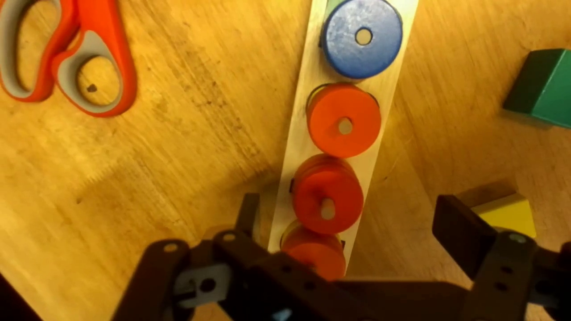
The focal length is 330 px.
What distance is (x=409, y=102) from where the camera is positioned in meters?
0.190

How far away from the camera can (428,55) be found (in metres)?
0.183

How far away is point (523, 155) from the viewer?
196 millimetres

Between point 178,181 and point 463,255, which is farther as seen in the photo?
point 178,181

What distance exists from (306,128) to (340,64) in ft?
0.143

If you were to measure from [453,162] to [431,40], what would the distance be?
2.88 inches

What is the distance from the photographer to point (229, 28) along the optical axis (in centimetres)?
18.3

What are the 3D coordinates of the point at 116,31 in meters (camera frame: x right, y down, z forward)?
(-0.092, -0.071, 0.177)

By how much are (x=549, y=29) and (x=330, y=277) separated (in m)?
0.178

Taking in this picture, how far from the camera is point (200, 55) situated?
0.616 feet

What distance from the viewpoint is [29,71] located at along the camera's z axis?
0.195 meters

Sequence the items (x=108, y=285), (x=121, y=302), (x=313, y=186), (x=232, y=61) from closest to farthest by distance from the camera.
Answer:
1. (x=121, y=302)
2. (x=313, y=186)
3. (x=232, y=61)
4. (x=108, y=285)

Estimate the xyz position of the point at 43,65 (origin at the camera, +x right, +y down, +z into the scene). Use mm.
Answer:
(-135, -54, 182)

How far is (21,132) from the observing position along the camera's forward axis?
206mm

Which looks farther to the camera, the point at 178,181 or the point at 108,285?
the point at 108,285

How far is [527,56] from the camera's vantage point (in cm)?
18.0

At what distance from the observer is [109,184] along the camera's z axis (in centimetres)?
21.4

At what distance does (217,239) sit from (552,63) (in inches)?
7.05

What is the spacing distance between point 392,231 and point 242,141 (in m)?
0.114

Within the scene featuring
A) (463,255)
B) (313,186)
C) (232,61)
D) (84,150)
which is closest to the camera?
(463,255)

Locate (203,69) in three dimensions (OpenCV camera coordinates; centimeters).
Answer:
(-4.8, -5.4, 19.0)

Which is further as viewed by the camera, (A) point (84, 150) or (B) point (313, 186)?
(A) point (84, 150)

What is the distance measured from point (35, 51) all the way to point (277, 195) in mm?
165
